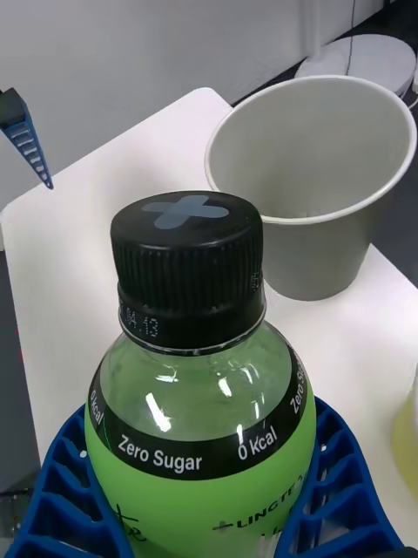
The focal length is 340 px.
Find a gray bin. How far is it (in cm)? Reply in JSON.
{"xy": [314, 175], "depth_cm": 50.0}
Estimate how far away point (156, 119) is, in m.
0.828
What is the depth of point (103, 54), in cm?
142.8
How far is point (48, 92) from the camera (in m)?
1.438
